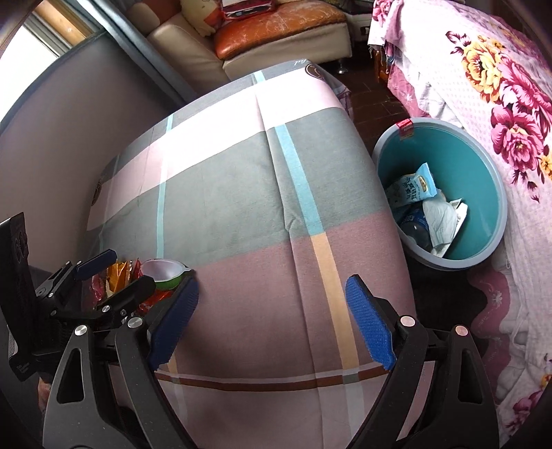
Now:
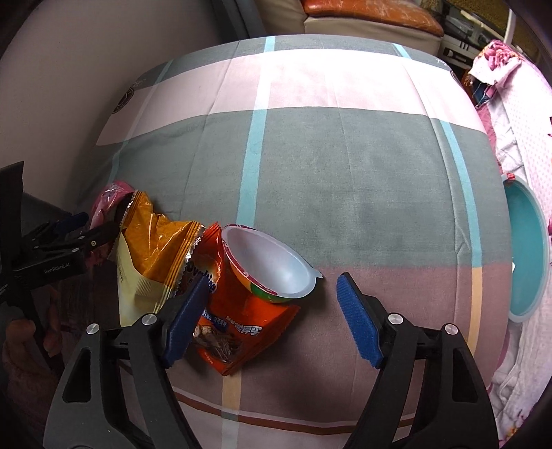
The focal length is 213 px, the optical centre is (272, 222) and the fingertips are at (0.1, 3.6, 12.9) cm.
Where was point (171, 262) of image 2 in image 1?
[123, 282]
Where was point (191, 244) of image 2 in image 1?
[128, 272]
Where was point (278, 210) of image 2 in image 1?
[172, 243]
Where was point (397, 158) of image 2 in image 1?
[233, 180]
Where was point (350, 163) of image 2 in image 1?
[204, 199]
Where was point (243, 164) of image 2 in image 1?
[156, 221]
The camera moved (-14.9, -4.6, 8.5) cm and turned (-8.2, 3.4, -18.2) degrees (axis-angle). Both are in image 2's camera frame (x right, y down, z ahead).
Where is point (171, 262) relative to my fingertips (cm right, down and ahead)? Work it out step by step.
In image 1: (123, 282)
Lens distortion: too large to triangulate
Depth ~ 12.4 cm
Right of the camera ~ -6.5 cm
Down from the camera ~ 2.6 cm
From the fingertips = (right, down, depth) - fingertips = (-6.5, 2.6, 12.4) - (0.1, 3.6, 12.9) = (-6.6, -1.0, -0.5) cm
Would the fingertips close on that exact spot? no
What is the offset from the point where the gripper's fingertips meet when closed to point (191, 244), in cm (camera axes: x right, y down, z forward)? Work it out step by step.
In image 1: (128, 272)
Lens distortion: too large to triangulate
Depth ~ 12.6 cm
Right of the camera ~ -5.0 cm
Down from the camera ~ 1.3 cm
From the fingertips = (right, down, depth) - fingertips = (-5.0, 1.3, 12.6) - (0.1, 3.6, 12.9) = (-5.1, -2.3, -0.3) cm
Would the fingertips close on that exact spot? no
